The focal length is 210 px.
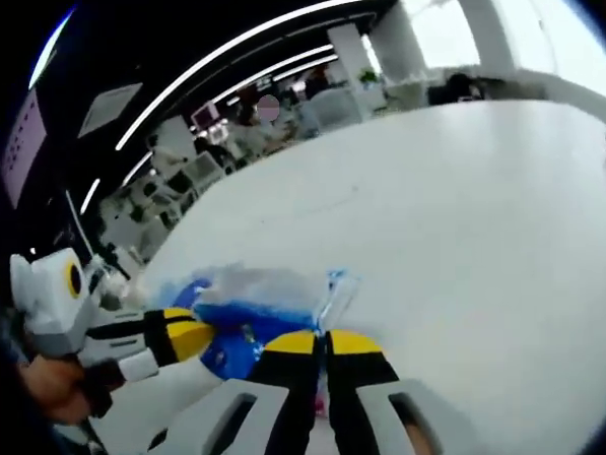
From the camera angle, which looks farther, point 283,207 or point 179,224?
point 179,224

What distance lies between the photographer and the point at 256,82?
104.57 inches

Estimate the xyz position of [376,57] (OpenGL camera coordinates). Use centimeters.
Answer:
(171.0, 430.9, -392.6)

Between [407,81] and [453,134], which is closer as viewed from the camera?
[453,134]

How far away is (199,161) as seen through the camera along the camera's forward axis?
2298 millimetres

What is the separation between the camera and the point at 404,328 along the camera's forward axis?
16.5 cm

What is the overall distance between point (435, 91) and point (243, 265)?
8.361 feet

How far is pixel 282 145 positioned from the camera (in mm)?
2130

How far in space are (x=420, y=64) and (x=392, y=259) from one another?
15.289ft

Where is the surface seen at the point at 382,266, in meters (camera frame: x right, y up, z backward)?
(0.090, -0.045, -0.233)

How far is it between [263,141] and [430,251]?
2202 millimetres

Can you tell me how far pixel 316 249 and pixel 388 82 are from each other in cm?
317.3

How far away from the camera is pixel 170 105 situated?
3827 millimetres

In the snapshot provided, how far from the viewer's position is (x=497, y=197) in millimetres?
217

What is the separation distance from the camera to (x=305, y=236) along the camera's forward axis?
0.34 meters

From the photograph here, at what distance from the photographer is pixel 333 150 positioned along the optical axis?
0.64 meters

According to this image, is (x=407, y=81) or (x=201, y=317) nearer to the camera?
(x=201, y=317)

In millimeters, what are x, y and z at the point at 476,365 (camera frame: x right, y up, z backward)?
(137, -110, -103)

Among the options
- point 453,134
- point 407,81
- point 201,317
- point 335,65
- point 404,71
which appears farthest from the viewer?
point 335,65

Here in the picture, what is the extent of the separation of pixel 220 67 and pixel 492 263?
5.73 m

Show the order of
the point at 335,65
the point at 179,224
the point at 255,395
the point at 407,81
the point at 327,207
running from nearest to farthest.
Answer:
the point at 255,395, the point at 327,207, the point at 179,224, the point at 407,81, the point at 335,65

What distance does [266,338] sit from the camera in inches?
5.69

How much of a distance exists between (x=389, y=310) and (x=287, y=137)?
7.562 ft
